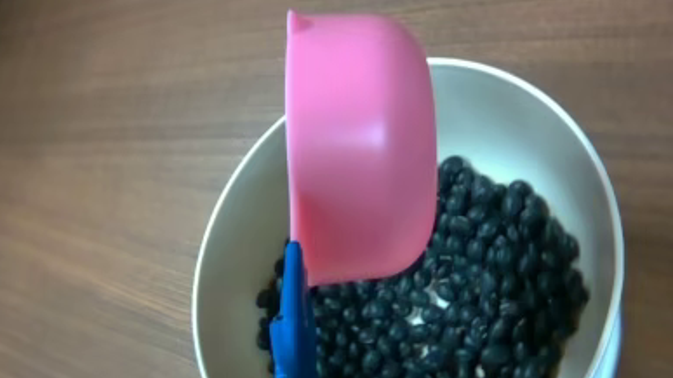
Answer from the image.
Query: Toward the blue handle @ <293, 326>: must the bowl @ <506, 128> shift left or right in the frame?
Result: left
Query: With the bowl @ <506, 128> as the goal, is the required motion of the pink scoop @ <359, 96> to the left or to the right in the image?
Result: right
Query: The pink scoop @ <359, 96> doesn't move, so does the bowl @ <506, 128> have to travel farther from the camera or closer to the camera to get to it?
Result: closer
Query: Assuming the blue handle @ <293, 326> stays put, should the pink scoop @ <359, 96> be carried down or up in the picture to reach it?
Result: down
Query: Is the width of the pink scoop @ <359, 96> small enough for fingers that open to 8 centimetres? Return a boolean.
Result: true
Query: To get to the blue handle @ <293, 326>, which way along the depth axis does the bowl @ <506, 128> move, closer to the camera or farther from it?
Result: closer
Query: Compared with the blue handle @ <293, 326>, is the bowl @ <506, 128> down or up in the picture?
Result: up
